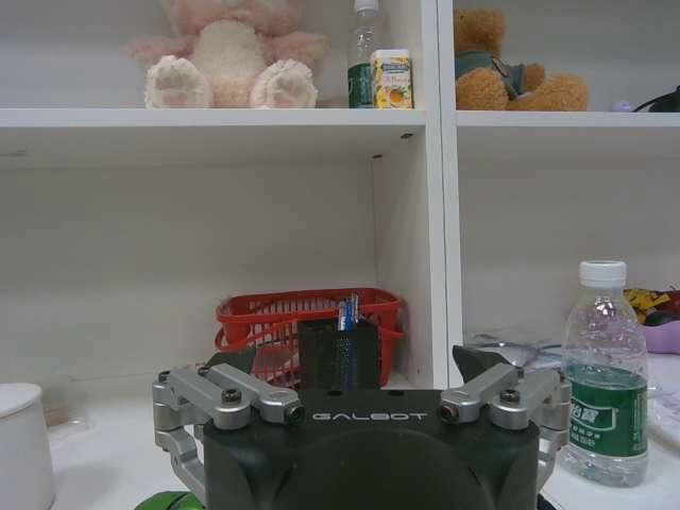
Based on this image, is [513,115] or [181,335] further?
[181,335]

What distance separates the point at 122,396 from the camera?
568 millimetres

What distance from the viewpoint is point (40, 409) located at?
0.333 meters

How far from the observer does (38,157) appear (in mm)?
540

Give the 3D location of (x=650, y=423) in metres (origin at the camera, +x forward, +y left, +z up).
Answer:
(0.392, -0.301, -0.157)

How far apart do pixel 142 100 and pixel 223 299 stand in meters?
0.334

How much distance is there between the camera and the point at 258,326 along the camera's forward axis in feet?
1.692

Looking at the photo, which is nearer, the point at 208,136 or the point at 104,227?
the point at 208,136

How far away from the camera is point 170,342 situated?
0.666 metres

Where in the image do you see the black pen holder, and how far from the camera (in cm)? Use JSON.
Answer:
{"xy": [338, 352], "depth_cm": 43.4}

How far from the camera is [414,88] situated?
496 millimetres

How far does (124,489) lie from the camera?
1.165 ft

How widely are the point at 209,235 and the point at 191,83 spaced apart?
274 millimetres

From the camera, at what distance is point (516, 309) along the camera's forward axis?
767mm

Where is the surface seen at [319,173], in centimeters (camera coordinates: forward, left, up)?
(69.2, 2.6, 14.1)

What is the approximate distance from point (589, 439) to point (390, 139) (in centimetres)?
38.9

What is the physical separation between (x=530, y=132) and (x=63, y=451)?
64.7 cm

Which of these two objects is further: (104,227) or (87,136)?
(104,227)
